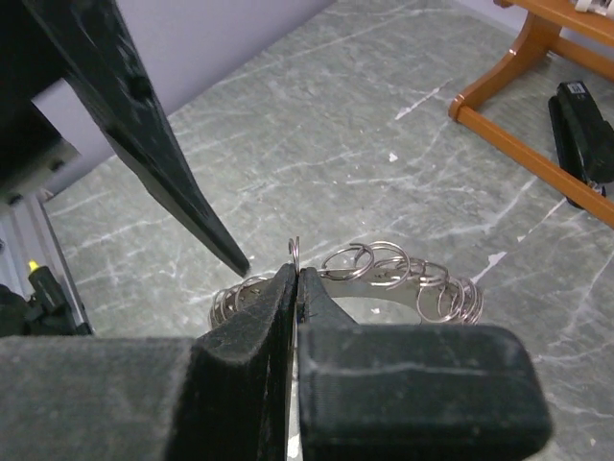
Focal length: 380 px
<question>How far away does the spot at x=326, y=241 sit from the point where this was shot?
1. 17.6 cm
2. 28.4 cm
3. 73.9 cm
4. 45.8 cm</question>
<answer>4</answer>
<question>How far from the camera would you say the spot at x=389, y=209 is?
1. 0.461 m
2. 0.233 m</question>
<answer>1</answer>
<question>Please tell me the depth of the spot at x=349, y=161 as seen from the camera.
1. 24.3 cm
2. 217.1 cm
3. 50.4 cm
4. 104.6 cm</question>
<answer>3</answer>
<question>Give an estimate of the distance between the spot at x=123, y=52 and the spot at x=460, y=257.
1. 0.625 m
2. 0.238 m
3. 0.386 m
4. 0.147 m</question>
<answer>3</answer>
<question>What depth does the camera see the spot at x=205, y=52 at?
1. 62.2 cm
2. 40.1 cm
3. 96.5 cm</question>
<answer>1</answer>
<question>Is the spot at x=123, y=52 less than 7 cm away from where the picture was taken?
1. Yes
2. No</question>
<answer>2</answer>
